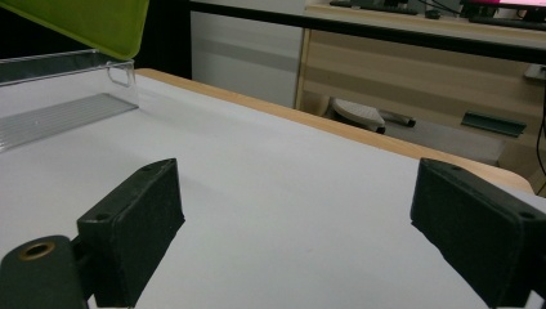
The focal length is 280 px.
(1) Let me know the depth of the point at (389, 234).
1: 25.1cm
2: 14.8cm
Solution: 1
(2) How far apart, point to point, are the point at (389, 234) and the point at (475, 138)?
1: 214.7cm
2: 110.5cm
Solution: 1
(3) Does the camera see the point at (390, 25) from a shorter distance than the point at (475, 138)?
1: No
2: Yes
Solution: 2
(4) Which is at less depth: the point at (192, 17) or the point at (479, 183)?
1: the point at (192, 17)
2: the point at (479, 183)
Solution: 2
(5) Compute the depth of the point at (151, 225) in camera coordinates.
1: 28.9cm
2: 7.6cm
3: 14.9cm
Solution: 2
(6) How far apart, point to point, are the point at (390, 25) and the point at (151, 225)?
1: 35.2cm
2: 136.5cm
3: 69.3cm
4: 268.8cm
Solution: 2
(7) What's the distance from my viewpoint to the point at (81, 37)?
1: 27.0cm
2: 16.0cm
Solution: 1
